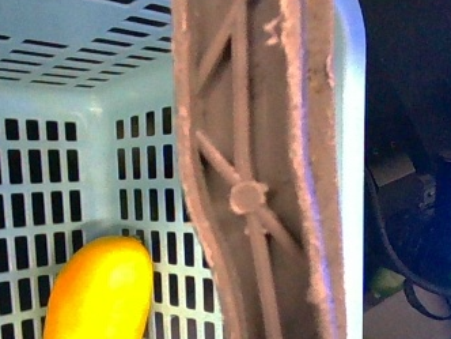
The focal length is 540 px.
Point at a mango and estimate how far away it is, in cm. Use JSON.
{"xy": [95, 324], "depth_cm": 32.0}
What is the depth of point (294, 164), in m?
0.067
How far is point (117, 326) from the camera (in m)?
0.324
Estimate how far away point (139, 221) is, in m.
0.352
